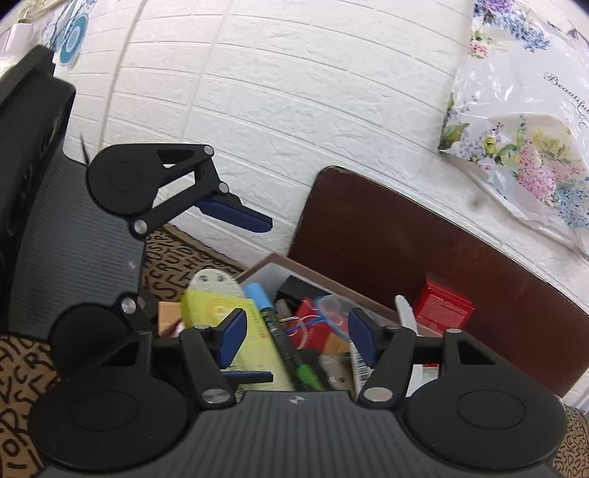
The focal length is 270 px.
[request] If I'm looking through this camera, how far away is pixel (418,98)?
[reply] 351 mm
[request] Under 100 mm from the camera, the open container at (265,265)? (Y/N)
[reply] N
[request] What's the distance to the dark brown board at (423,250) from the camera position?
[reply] 413 mm
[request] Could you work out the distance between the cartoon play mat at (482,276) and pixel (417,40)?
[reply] I can't tell, because I don't see any cartoon play mat.
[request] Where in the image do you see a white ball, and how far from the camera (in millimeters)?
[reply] This photo doesn't show any white ball.
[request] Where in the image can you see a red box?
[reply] (442,312)
